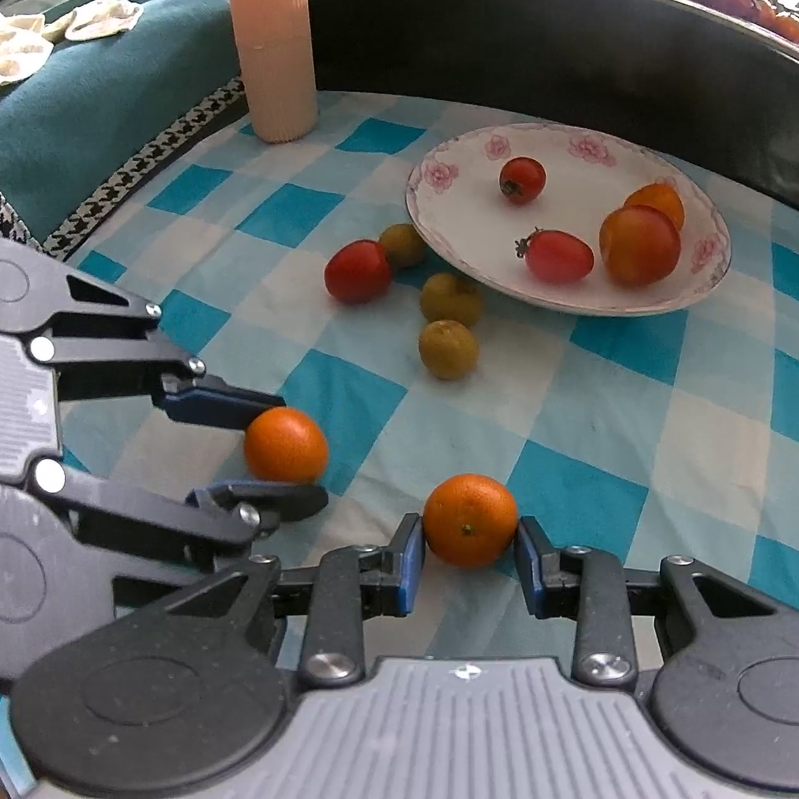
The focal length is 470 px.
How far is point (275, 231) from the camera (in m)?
0.258
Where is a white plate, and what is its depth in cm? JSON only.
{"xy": [458, 209], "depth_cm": 25.2}
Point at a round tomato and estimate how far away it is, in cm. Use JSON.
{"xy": [557, 258], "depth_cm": 21.4}
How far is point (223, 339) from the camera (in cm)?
21.6
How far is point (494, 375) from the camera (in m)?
0.209
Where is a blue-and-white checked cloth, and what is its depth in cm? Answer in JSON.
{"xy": [738, 431], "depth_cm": 19.6}
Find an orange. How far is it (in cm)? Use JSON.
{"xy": [469, 516], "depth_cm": 13.2}
